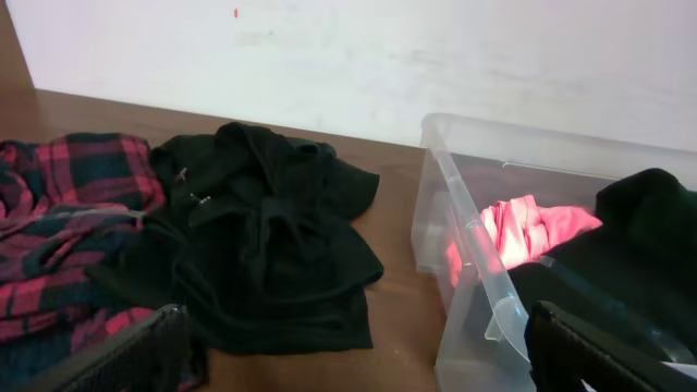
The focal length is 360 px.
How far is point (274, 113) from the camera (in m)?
0.602
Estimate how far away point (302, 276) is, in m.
0.291
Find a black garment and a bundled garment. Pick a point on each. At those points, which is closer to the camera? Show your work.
Black garment: pixel (251, 252), depth ≈ 27.8 cm
Bundled garment: pixel (78, 180), depth ≈ 33.0 cm
Compare the depths: 27.8 < 33.0
Closer to the camera: black garment
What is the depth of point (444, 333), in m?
0.252
